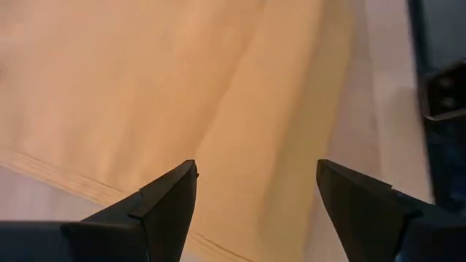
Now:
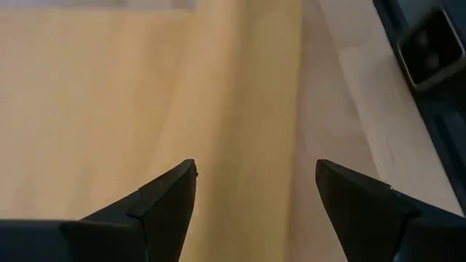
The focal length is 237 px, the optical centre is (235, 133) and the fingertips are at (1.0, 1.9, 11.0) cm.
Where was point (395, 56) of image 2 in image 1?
[417, 89]
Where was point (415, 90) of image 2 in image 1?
[429, 120]
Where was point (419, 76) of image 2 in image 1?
[434, 110]
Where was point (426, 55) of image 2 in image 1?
[445, 96]
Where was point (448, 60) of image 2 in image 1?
[463, 104]
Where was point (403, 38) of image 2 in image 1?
[429, 76]
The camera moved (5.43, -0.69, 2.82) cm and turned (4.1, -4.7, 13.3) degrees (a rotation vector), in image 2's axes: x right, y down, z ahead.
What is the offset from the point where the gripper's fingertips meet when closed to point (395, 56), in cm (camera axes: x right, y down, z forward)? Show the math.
In image 1: (417, 89)
Lens distortion: small
Corrected for the turn = (417, 89) rotated by (-4.1, 4.7, -13.3) degrees = (432, 59)
Disparity in x = 432 − 395 = 37 px
Pixels from centre = 432 − 235 = 197 px
Depth = (focal length × move right − pixels from centre × move ahead) / disparity = (237 × 5.43 − 197 × 2.82) / 37 = (1286.91 − 555.54) / 37 = 731.37 / 37 = 19.8 cm
Right of the camera ≈ 13.6 cm
Down from the camera ≈ -6.6 cm
Offset = (right, down, depth) − fingertips = (13.6, -6.6, 19.8) − (1.0, 1.9, 11.0) = (12.6, -8.5, 8.8) cm
If I closed now, would that point be between the fingertips? no
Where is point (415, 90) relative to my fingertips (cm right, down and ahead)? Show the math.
In image 1: (429, 120)
Lens distortion: small
Corrected for the turn = (429, 120) rotated by (-4.1, 4.7, -13.3) degrees = (455, 87)
Disparity in x = 455 − 415 = 40 px
Pixels from centre = 455 − 235 = 220 px
Depth = (focal length × move right − pixels from centre × move ahead) / disparity = (237 × 5.43 − 220 × 2.82) / 40 = (1286.91 − 620.4) / 40 = 666.51 / 40 = 16.7 cm
Right of the camera ≈ 12.9 cm
Down from the camera ≈ -3.1 cm
Offset = (right, down, depth) − fingertips = (12.9, -3.1, 16.7) − (1.0, 1.9, 11.0) = (11.9, -5.0, 5.7) cm
If I closed now, would that point be between the fingertips? no
